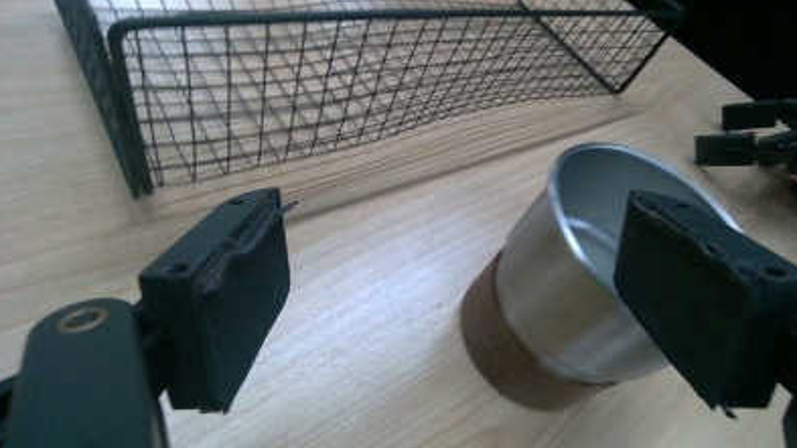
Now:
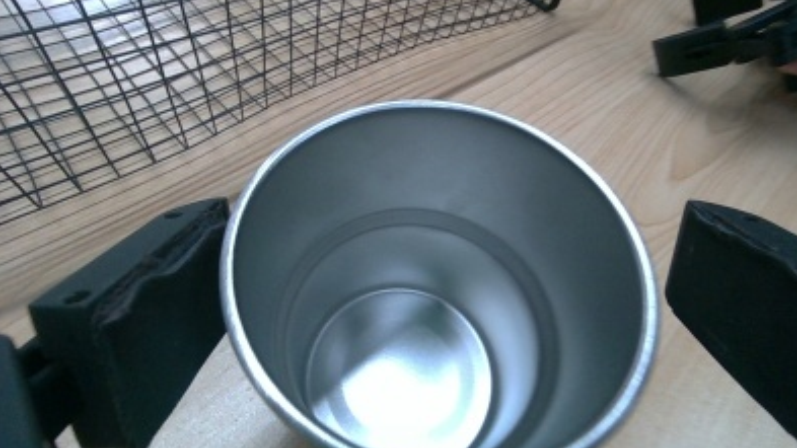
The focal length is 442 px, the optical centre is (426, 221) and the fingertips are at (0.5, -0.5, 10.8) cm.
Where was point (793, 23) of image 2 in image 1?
out of view
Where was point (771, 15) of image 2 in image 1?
[791, 136]
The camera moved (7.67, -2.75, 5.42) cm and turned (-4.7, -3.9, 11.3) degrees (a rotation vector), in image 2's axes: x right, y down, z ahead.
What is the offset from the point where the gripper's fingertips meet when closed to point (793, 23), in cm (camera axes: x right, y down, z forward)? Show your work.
Match in image 1: out of view, so can't triangulate
Estimated depth ≈ 21.0 cm
Right of the camera ≈ 17.7 cm
Down from the camera ≈ -9.5 cm
Offset = (right, down, depth) - fingertips = (17.7, -9.5, 21.0) - (0.5, -0.5, 10.8) = (17.2, -9.0, 10.2) cm
Is that point where the fingertips would close? no
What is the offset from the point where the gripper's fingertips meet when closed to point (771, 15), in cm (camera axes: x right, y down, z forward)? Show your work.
Match in image 1: (791, 136)
Lens distortion: small
Corrected for the turn = (791, 136) rotated by (4.7, 3.9, -11.3) degrees = (825, 11)
Disparity in x = 825 - 771 = 54 px
Pixels from centre = 825 - 426 = 399 px
Depth = (focal length * move right - pixels from centre * move ahead) / disparity = (442 * 7.67 - 399 * 5.42) / 54 = (3390.14 - 2162.58) / 54 = 1227.56 / 54 = 22.7 cm
Right of the camera ≈ 17.9 cm
Down from the camera ≈ -10.8 cm
Offset = (right, down, depth) - fingertips = (17.9, -10.8, 22.7) - (0.5, -0.5, 10.8) = (17.4, -10.3, 11.9) cm
Is that point where the fingertips would close? no
